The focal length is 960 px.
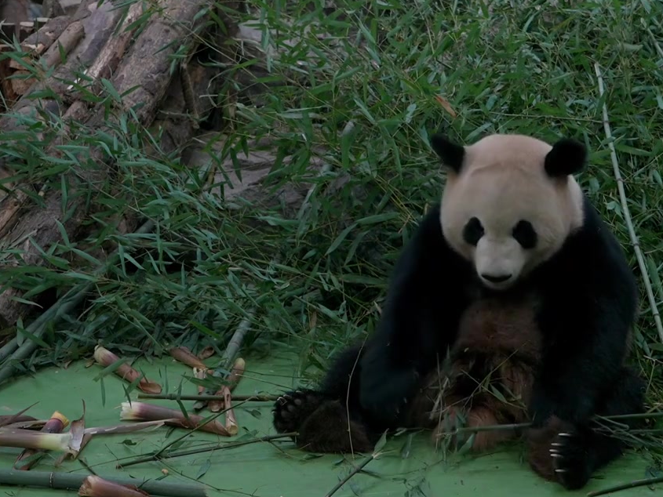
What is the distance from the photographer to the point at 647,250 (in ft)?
12.5

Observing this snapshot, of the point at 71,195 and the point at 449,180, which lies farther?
the point at 71,195

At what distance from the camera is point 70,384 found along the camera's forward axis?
3921 mm

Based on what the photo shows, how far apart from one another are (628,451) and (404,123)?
176 cm

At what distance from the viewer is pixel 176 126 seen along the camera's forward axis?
5.18 m

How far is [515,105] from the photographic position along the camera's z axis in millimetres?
4317

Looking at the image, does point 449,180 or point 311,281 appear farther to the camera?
point 311,281

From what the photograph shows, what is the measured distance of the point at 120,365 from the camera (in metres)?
3.83

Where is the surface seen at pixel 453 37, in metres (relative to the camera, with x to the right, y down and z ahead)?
(0.56, -0.96, 4.36)

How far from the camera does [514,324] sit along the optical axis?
3233mm

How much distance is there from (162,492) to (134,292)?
169cm

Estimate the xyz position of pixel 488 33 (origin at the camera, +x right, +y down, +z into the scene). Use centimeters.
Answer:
(77, -106, 468)

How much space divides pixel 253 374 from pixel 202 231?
0.79 metres

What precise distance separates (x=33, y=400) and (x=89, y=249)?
36.4 inches

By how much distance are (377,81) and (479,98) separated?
455 millimetres

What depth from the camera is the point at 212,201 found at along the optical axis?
450cm

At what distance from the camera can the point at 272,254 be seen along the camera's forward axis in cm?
452

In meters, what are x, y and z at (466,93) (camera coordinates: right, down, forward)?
(0.56, -0.65, 3.98)

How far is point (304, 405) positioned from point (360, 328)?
91 cm

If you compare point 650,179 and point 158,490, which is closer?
point 158,490

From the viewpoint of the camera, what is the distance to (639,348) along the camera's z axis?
3551 mm
